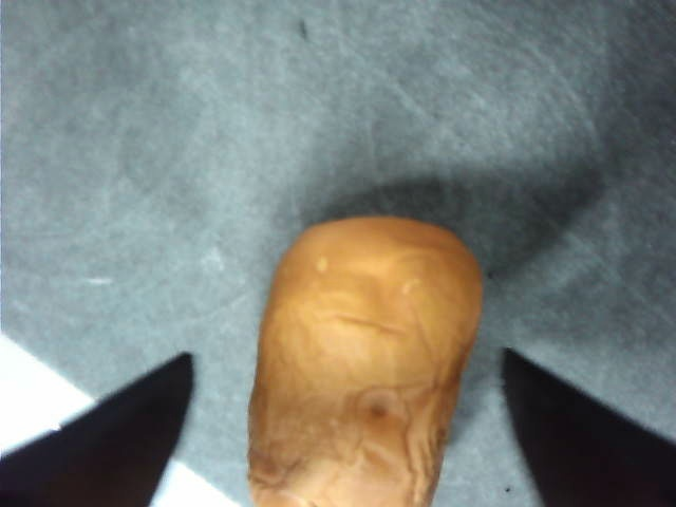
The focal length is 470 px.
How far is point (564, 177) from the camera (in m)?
0.122
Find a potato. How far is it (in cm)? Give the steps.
Position in the image: (370, 326)
Edge pixels: (258, 352), (460, 380)
Size in pixels = √((460 − 258)² + (380 − 352)²) = 204 px
Actual size ≈ 4.3 cm
Depth = focal length × actual size ÷ size in pixels = 470 × 4.3 ÷ 204 = 9.9 cm
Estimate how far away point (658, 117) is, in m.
0.114
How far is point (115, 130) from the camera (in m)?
0.139
